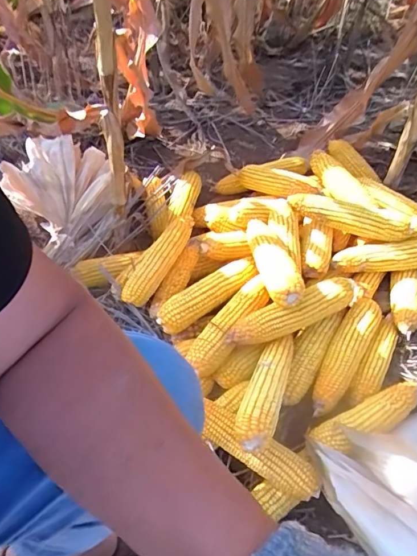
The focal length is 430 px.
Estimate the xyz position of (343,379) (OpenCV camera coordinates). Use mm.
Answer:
(219, 165, 708)

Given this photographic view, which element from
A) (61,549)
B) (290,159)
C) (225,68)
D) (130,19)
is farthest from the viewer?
(225,68)

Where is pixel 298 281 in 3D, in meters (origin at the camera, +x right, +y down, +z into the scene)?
(0.143, 0.006, 0.691)

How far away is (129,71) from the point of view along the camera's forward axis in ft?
2.498

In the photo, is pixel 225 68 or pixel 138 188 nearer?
pixel 138 188

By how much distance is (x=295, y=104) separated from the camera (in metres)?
1.278

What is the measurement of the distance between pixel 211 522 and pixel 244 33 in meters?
1.272

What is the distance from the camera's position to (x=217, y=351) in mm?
714

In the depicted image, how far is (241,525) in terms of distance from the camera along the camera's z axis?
0.734 feet

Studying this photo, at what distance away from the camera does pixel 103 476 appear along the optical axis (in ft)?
0.823

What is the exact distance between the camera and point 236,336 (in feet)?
2.297

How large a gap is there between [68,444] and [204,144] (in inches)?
38.42

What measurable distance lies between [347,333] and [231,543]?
586 mm

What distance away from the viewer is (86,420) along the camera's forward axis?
10.50 inches

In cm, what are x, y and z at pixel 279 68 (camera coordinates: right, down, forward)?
(24.0, -70.5, 144.1)

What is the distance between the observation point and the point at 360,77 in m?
1.352

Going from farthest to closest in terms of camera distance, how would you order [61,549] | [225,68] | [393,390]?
[225,68]
[393,390]
[61,549]

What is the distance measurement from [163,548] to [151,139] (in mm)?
1076

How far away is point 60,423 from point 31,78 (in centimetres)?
112.0

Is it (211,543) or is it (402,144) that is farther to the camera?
(402,144)

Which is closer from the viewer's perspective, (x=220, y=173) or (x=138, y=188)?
(x=138, y=188)

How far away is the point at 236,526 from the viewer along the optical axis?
22.4 centimetres

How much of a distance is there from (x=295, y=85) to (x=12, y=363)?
137.7cm
